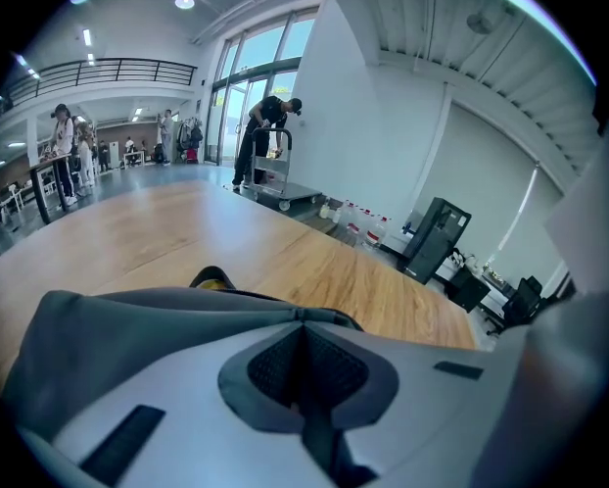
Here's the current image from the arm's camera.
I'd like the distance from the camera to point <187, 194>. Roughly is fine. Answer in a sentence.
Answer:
Along the camera's viewing axis, point <187, 194> is 39 centimeters out.
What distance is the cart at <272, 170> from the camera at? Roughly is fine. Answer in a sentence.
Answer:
From the viewpoint of this photo, the cart at <272, 170> is 153 centimeters away.
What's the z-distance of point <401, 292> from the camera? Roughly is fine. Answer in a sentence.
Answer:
The z-distance from the camera to point <401, 292> is 24 centimeters.
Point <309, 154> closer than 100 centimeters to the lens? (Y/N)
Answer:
N
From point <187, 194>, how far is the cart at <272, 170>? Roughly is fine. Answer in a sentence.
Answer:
Between point <187, 194> and the cart at <272, 170>, the distance is 132 centimeters.
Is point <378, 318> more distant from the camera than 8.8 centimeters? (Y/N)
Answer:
Y
